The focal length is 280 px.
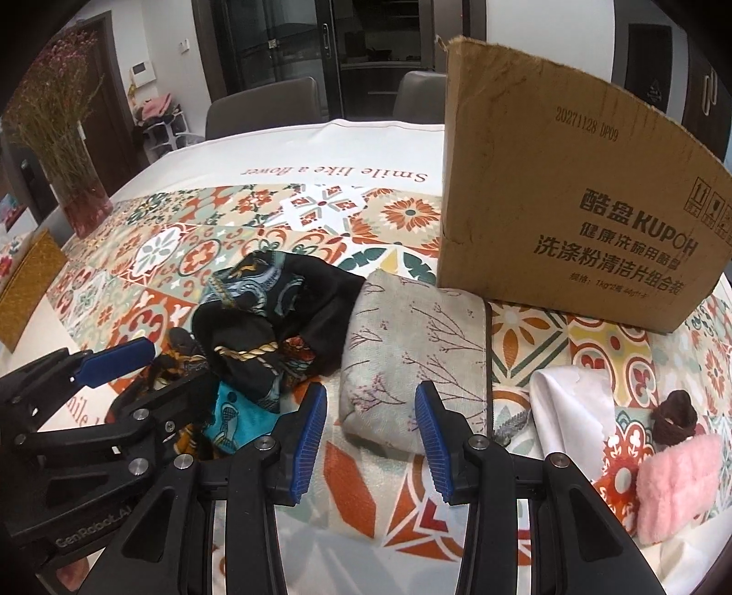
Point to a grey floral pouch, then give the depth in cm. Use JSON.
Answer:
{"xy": [411, 361], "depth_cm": 13.2}

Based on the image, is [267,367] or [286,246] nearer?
[267,367]

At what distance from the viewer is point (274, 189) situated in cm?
30.4

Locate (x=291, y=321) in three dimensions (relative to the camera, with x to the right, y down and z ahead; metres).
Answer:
(-0.040, 0.003, 0.140)

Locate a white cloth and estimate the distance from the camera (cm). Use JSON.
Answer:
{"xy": [572, 402], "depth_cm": 10.6}

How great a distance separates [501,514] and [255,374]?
106mm

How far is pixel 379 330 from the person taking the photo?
0.134 meters

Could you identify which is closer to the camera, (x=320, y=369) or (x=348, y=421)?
(x=348, y=421)

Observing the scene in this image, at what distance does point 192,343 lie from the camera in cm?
13.8

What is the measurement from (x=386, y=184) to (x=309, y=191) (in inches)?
3.41

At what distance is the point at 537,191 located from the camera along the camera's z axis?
105 millimetres

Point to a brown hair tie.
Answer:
(675, 412)

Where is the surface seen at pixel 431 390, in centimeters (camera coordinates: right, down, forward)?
(2.5, 3.1, 11.1)

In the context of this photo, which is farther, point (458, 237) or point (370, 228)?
point (370, 228)

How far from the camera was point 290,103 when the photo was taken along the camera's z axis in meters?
0.513

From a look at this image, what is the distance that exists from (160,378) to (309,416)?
10.7 cm

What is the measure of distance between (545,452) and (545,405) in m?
0.026

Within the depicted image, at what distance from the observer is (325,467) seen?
12.4cm

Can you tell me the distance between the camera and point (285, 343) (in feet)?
0.457

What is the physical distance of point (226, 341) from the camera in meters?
0.116

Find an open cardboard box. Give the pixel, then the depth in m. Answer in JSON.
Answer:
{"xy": [572, 205], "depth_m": 0.103}
